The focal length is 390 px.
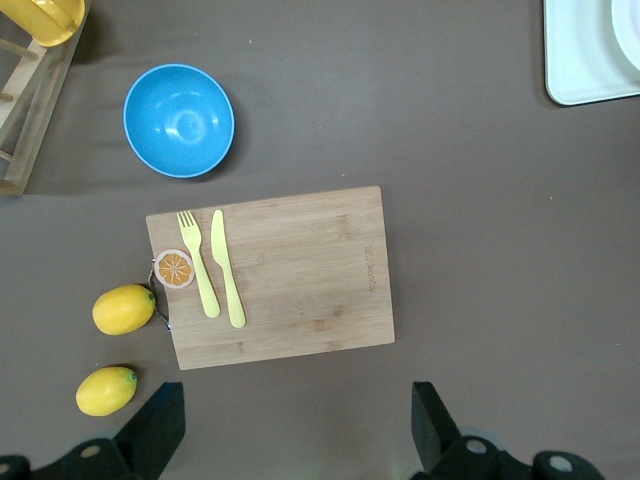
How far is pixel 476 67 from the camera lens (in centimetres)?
52.5

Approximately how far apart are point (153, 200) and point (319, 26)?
12.89 inches

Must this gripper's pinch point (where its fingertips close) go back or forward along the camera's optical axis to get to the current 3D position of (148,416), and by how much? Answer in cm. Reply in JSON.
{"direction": "back", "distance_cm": 4.2}

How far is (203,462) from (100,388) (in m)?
0.212

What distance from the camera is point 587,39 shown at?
0.522m

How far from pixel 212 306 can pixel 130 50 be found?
361 mm

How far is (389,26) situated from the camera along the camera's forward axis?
512 millimetres

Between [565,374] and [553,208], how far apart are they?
0.897ft

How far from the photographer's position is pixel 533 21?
0.517 meters

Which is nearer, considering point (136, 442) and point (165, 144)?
point (136, 442)

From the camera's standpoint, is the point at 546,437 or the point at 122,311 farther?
the point at 546,437

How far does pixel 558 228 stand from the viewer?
57.2 centimetres

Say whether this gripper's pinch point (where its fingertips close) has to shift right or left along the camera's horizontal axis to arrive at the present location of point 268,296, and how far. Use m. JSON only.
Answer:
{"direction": "left", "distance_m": 0.069}

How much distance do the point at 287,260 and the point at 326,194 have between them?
0.109m

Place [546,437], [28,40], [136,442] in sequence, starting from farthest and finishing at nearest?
[546,437]
[28,40]
[136,442]

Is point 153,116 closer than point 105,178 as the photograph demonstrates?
Yes

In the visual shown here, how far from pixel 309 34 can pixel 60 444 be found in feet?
2.387

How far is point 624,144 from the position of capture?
0.552 meters

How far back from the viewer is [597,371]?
62.1 centimetres

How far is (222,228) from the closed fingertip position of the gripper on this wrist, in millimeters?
406

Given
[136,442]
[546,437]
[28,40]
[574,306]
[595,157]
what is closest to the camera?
[136,442]

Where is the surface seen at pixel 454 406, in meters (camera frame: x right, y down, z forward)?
(0.213, 0.263, 0.624)

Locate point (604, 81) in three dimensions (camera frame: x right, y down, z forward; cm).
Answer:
(38.9, -22.5, 53.2)

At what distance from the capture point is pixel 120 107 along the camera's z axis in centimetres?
51.9

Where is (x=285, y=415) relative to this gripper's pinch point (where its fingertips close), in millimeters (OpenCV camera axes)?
(-50, 211, 453)

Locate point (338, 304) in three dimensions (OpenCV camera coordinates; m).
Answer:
(0.023, 0.088, 0.570)

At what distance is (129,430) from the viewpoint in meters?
0.116
